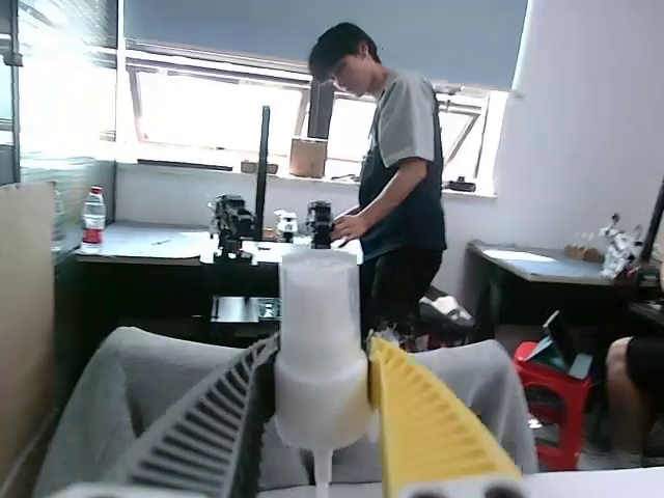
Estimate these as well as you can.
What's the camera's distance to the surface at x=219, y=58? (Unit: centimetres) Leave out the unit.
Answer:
220.2
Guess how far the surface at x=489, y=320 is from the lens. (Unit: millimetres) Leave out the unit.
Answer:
2487
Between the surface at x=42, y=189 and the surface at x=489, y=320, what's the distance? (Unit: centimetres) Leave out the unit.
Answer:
208.8
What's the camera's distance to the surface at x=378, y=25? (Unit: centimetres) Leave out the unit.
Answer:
224.7
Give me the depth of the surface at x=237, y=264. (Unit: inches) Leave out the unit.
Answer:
49.2
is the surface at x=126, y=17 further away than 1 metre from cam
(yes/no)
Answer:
Yes
